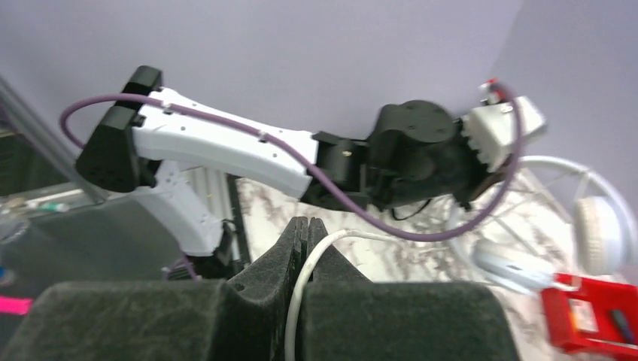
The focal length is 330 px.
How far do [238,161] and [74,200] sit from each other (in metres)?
0.671

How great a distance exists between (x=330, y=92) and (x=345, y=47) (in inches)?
4.44

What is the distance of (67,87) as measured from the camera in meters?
0.577

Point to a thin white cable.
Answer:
(320, 252)

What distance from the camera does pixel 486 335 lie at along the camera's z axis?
3.0cm

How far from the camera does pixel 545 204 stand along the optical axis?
775 mm

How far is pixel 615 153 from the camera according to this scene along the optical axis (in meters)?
0.627

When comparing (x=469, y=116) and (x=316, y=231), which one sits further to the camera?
(x=469, y=116)

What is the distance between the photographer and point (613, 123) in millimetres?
618

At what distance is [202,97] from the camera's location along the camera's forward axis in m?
0.676

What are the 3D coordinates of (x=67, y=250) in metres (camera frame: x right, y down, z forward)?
(-0.551, 0.149, 0.701)

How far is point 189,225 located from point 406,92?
629 millimetres

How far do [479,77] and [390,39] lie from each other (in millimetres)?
336

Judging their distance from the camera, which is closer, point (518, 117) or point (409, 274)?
point (518, 117)

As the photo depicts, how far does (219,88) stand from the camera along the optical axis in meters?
0.673

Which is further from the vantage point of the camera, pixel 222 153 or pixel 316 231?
pixel 222 153

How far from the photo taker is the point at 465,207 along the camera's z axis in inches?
16.30

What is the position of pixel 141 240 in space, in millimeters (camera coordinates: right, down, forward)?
(-395, 128, 716)
